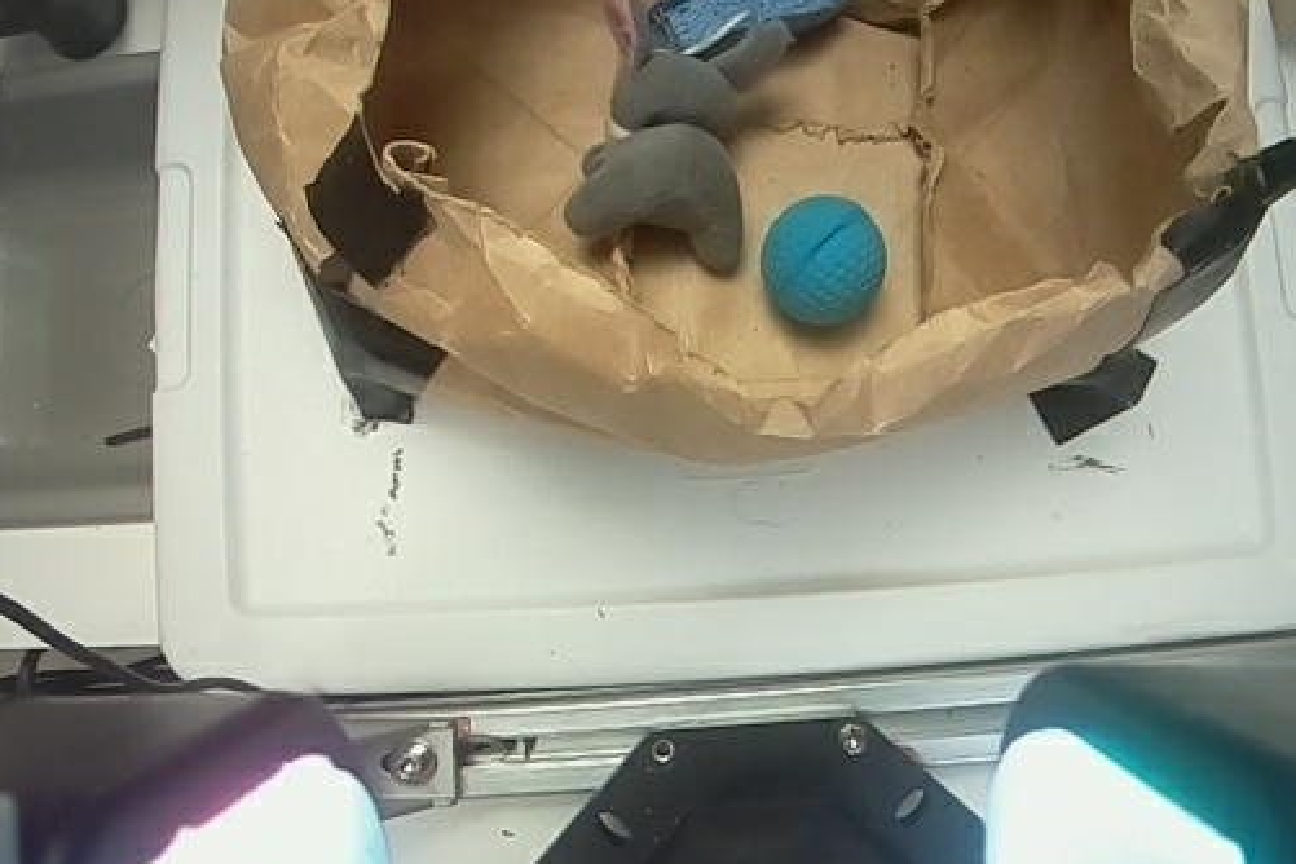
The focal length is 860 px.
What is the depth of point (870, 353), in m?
0.287
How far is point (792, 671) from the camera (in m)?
0.283
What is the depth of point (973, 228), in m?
0.286
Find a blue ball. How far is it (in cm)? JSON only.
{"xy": [821, 259], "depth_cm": 26.4}
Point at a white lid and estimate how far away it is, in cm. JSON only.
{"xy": [723, 549], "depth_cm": 28.7}
